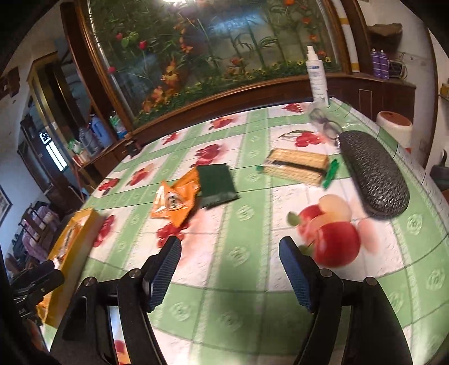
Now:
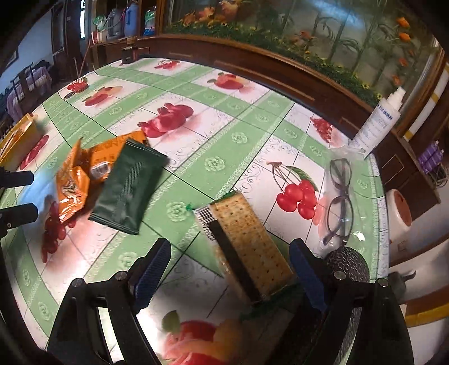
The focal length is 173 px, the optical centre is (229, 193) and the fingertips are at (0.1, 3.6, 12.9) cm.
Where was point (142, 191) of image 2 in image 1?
[227, 179]
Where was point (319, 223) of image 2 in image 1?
[326, 141]
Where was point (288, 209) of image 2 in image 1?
[304, 145]
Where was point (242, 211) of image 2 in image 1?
[283, 151]
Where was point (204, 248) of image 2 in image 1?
[280, 179]
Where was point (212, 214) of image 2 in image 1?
[271, 160]
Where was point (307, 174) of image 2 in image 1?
[302, 129]
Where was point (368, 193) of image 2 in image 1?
[343, 115]
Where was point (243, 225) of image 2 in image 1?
[288, 154]
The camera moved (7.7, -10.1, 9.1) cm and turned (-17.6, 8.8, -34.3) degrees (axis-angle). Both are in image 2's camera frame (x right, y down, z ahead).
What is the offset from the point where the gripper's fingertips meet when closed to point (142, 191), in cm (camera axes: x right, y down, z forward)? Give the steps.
Match in image 1: (227, 179)
Lens distortion: too large to triangulate
Estimated depth: about 14.8 cm
Right of the camera: about -8.1 cm
Down from the camera: about -0.2 cm
From the fingertips = (right, down, depth) - fingertips = (-8.1, -0.2, 14.8) - (0.1, 3.6, 12.9) = (-8.2, -3.8, 1.9) cm
Is that point where the fingertips would close? no
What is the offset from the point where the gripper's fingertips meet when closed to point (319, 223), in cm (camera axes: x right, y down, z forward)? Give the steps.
Match in image 1: (326, 141)
Lens distortion: large, but it mostly cancels out here
With the camera's turn undone = (326, 141) rotated by (17.6, -8.8, 34.3) degrees = (329, 147)
Disparity in y = 147 - 223 = -76 px
Pixels from centre = 147 - 193 = -46 px
Depth = (focal length * move down - pixels from centre * move ahead) / disparity = (173 * (-10.1) - (-46) * 9.1) / (-76) = (-1747.3 - (-418.6)) / (-76) = -1328.7 / (-76) = 17.5 cm
Right of the camera: about 10.2 cm
Down from the camera: about 3.4 cm
From the fingertips = (right, down, depth) - fingertips = (10.2, 3.4, 17.5) - (0.1, 3.6, 12.9) = (10.1, -0.2, 4.6) cm
Is that point where the fingertips would close? no
